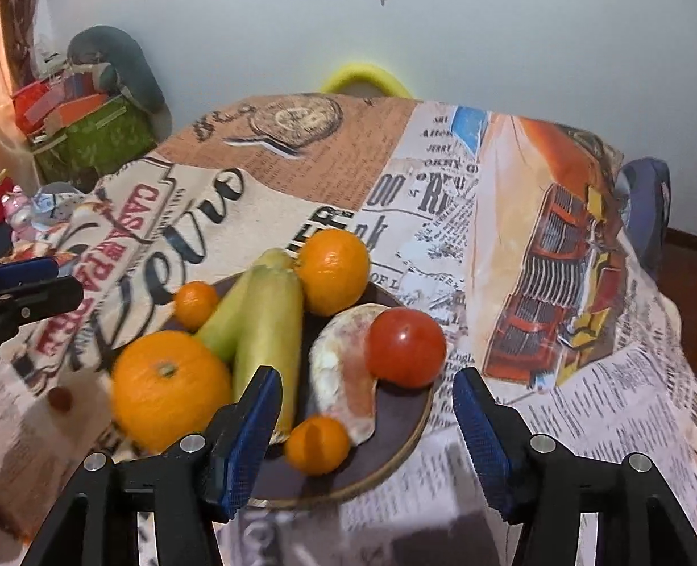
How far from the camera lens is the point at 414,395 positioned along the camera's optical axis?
20.0 centimetres

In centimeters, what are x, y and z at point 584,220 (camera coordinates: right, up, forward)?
(24.3, 6.6, 30.1)

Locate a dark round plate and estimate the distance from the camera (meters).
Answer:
[399, 424], 0.186 meters

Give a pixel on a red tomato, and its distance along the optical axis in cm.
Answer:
[405,348], 19.0 cm

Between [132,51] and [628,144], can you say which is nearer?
[628,144]

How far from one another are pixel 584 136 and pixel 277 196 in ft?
1.431

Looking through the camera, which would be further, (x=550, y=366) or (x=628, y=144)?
(x=628, y=144)

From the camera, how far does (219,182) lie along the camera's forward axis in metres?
0.371

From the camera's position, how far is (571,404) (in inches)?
7.33

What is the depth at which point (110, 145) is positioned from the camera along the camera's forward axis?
113.8cm

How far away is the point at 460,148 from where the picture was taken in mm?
386

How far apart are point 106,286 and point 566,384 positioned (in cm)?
41.5

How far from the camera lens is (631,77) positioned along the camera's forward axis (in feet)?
2.453

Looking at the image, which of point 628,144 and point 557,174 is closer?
point 557,174

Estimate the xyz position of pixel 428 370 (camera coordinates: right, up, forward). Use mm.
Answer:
(45, -49, 190)

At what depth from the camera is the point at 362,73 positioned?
1025 mm

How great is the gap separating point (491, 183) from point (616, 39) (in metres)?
1.059

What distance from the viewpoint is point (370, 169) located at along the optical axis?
40.2 centimetres

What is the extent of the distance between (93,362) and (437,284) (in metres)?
0.297
